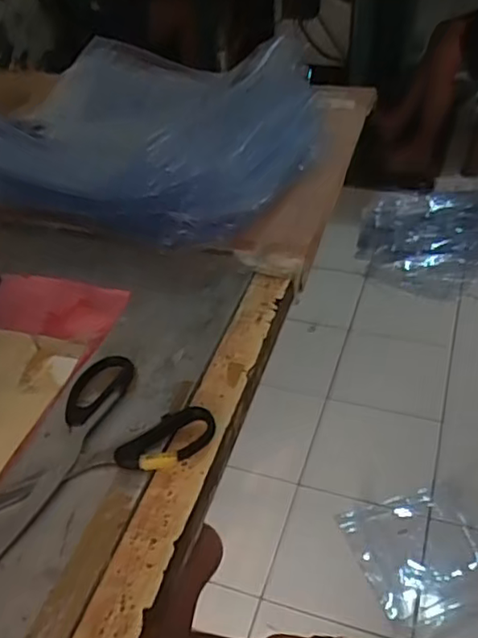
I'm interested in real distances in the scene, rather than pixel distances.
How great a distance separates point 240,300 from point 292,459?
3.436 ft

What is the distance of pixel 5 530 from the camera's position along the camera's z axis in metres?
0.36

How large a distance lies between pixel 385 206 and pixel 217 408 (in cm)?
226.0

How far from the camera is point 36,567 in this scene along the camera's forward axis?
1.131ft

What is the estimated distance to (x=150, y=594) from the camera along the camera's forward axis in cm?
33.4

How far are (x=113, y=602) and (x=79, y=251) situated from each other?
38.6 centimetres

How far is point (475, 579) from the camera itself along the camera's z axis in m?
1.29

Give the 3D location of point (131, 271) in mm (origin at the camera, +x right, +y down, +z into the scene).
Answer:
(-104, -45, 598)

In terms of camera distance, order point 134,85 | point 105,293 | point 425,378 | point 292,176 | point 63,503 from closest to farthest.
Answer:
point 63,503 → point 105,293 → point 292,176 → point 134,85 → point 425,378

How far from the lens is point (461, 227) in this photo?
2.27 m

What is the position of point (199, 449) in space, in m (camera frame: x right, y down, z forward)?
(-0.027, 0.088, 0.407)

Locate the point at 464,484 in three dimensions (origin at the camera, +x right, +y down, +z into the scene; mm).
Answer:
(546, 400, 1483)

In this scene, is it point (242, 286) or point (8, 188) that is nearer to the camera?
point (242, 286)

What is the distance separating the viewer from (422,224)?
234.5 cm

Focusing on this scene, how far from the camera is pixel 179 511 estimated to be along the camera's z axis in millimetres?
378

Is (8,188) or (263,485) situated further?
(263,485)

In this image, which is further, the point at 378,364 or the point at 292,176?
the point at 378,364

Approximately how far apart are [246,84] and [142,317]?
0.994 feet

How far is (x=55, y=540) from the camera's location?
359mm

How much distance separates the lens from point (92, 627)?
31.9 cm

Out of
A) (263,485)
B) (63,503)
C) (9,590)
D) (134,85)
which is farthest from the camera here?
(263,485)

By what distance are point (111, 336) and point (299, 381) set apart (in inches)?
50.60

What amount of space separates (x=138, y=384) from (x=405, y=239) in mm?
1991
